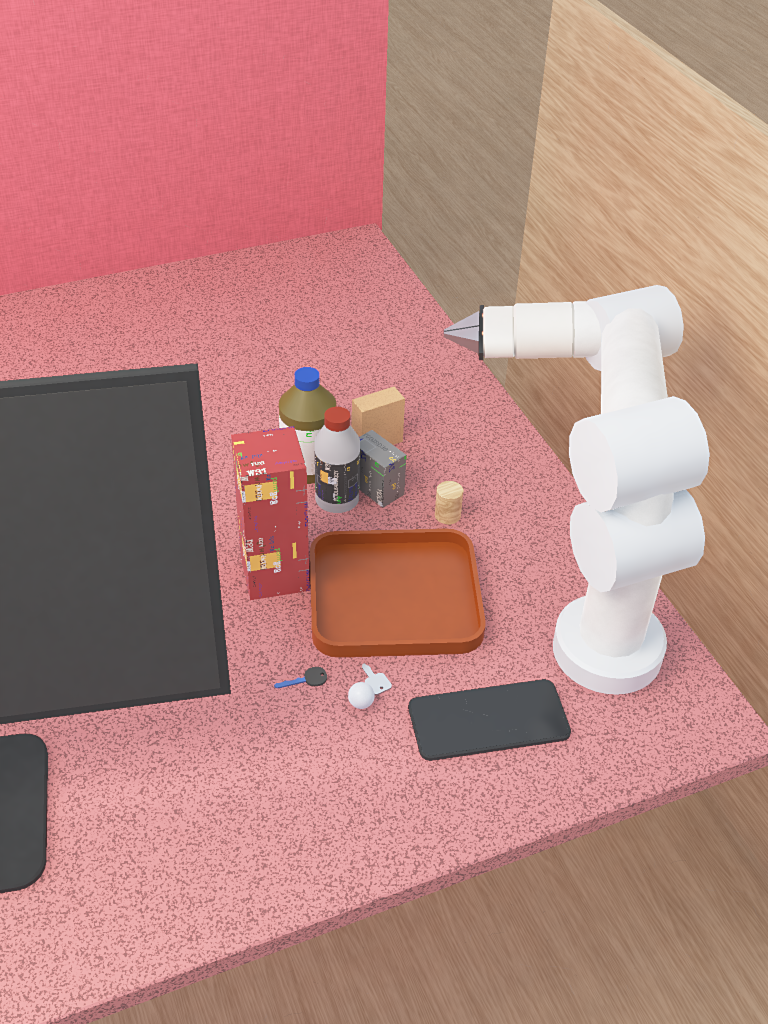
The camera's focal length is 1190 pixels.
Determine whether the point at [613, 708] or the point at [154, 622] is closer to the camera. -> Closer: the point at [154, 622]
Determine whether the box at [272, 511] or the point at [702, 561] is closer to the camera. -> Closer: the box at [272, 511]
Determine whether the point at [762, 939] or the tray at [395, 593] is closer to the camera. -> Closer: the tray at [395, 593]
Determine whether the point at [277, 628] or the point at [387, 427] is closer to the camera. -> Closer: the point at [277, 628]
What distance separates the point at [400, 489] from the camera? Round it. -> Estimated at 1.5 m.
